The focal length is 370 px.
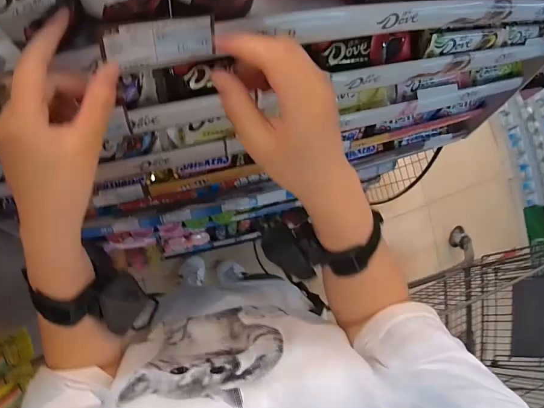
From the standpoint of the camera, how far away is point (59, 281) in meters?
0.229

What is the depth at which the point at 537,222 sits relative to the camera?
1543mm

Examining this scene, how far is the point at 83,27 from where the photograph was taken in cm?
22.0

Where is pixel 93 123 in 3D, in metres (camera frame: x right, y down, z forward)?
(-0.100, -0.043, 0.188)

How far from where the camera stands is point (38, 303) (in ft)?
0.800

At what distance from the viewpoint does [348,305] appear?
369mm

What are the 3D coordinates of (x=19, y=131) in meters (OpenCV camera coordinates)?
(-0.138, -0.034, 0.167)

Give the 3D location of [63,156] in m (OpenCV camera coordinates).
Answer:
(-0.116, -0.023, 0.183)

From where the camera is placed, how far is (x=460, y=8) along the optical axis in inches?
10.91

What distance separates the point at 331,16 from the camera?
0.258 m

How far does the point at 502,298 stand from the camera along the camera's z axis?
1.052 metres

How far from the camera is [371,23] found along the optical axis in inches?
10.44
